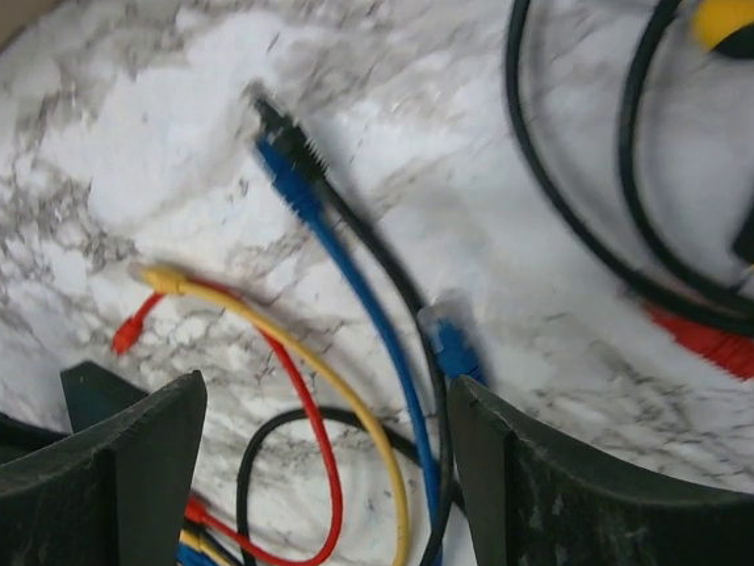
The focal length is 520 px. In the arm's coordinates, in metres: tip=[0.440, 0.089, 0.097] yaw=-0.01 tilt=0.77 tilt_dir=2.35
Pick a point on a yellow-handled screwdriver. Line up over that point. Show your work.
Yellow-handled screwdriver: at (725, 25)
Where the gripper would land: (431, 315)
Offset right in the image ≈ 0.077 m
Offset up in the image ≈ 0.092 m
Image right, in the arm's axes = (cos(yaw), sin(yaw)) = (cos(-0.01), sin(-0.01)) = (1.000, -0.010)
Image up, in the arm's axes = (-sin(yaw), cos(yaw)) = (0.010, 1.000)
Move = offset right · image right + offset up · image up = 0.077 · (1.000, -0.010) + 0.092 · (0.010, 1.000) = (0.078, 0.091) m
Target = tip + move = (0.440, 0.089) + (0.078, 0.091) = (0.518, 0.180) m
Distance to move = √(0.078² + 0.091²) = 0.120 m
Lined up to begin with (within 0.02 m)? 0.120 ≥ 0.02, so no
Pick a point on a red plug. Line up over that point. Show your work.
Red plug: at (731, 351)
Where the gripper would land: (431, 315)
Offset right in the image ≈ 0.096 m
Offset up in the image ≈ 0.008 m, after correcting for the viewing angle (in raw pixels, the point is below the landing spot)
Image right, in the arm's axes = (cos(yaw), sin(yaw)) = (cos(-0.01), sin(-0.01)) = (1.000, -0.010)
Image up, in the arm's axes = (-sin(yaw), cos(yaw)) = (0.010, 1.000)
Move = offset right · image right + offset up · image up = 0.096 · (1.000, -0.010) + 0.008 · (0.010, 1.000) = (0.096, 0.007) m
Target = tip + move = (0.440, 0.089) + (0.096, 0.007) = (0.536, 0.096) m
Distance to move = √(0.096² + 0.007²) = 0.096 m
Lined up to begin with (within 0.02 m)? 0.096 ≥ 0.02, so no
